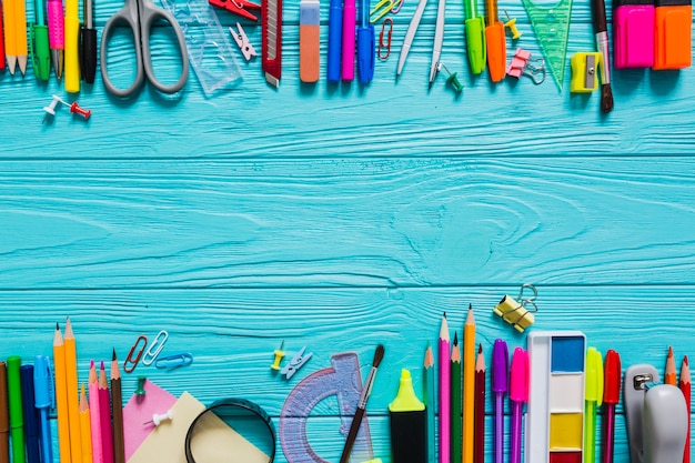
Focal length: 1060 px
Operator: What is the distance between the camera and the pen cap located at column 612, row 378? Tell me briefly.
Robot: Estimated at 744mm.
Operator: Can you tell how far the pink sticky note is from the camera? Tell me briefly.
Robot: I'd say 748mm.
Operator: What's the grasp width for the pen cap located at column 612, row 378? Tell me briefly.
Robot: roughly 12mm
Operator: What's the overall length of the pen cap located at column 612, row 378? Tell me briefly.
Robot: Approximately 38mm.
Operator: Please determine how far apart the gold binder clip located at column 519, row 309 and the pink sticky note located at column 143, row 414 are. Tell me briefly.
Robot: About 275mm apart.
